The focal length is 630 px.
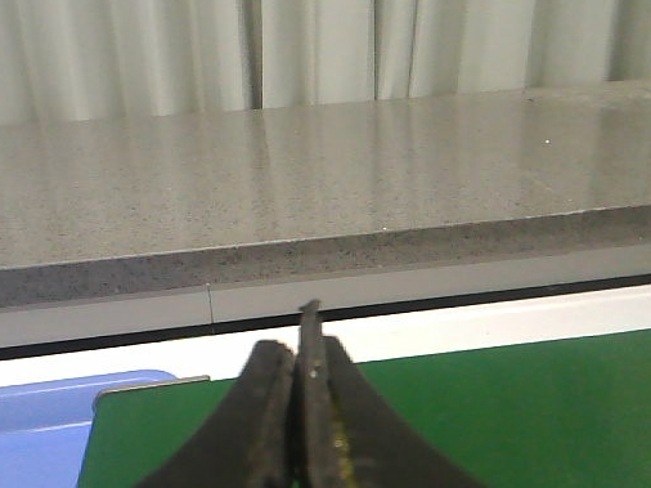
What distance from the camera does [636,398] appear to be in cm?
41.7

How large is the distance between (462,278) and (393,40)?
2.092 feet

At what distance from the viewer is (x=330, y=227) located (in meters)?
0.631

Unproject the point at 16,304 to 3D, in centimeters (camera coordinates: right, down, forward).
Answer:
(-28.4, 5.6, 57.2)

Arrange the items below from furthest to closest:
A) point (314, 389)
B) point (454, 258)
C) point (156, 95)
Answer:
point (156, 95) → point (454, 258) → point (314, 389)

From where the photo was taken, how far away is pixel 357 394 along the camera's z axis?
0.090m

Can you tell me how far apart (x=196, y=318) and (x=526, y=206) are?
1.174ft

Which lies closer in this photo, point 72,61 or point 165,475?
point 165,475

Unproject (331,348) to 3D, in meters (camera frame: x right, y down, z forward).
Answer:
(0.001, 0.018, 0.107)

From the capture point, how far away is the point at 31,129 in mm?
1065

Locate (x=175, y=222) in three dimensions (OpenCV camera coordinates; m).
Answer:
(-0.157, -0.023, 0.654)

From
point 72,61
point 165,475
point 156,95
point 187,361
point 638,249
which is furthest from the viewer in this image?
point 156,95

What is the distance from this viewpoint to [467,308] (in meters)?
0.671

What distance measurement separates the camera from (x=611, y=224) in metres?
0.664

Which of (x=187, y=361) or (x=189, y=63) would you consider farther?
(x=189, y=63)

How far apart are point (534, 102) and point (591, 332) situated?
61.3 centimetres

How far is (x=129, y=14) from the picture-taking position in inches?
42.13

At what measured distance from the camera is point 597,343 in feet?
1.561

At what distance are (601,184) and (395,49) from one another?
56.1 centimetres

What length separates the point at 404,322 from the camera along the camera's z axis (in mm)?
648

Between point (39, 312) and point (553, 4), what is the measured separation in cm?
106.5

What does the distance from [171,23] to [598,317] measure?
82.5 cm

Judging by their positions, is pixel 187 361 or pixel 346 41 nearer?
pixel 187 361
